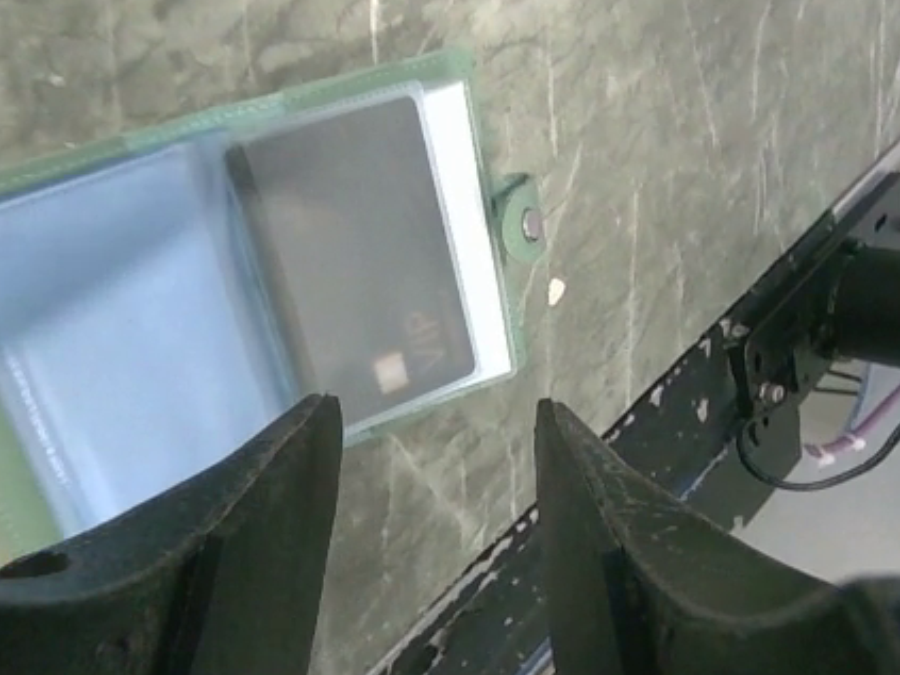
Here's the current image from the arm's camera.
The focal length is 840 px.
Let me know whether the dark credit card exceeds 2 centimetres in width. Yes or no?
Yes
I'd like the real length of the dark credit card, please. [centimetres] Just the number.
8.5
